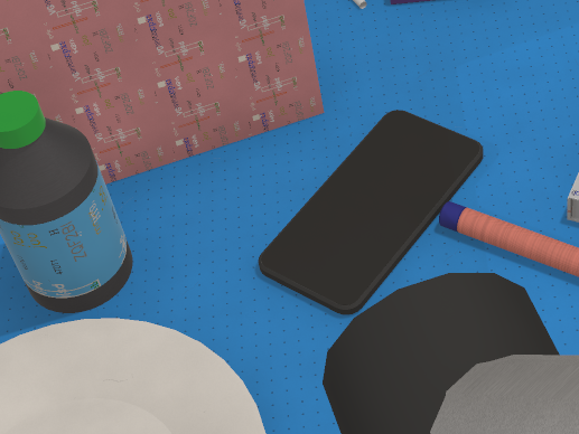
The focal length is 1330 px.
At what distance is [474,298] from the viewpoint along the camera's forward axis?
0.55m

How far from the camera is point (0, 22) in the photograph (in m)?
0.73

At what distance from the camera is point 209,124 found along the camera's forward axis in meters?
0.83

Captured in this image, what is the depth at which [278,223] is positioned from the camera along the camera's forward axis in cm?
80.0

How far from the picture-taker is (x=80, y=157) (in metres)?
0.72

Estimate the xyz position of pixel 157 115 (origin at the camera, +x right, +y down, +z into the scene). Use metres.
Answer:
(-0.080, -0.062, 0.813)

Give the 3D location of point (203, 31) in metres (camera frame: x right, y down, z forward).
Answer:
(-0.050, -0.108, 0.777)

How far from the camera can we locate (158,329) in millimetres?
740

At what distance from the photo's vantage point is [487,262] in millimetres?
758

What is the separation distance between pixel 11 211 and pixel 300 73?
20.9 centimetres

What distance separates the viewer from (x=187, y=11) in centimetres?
76.4
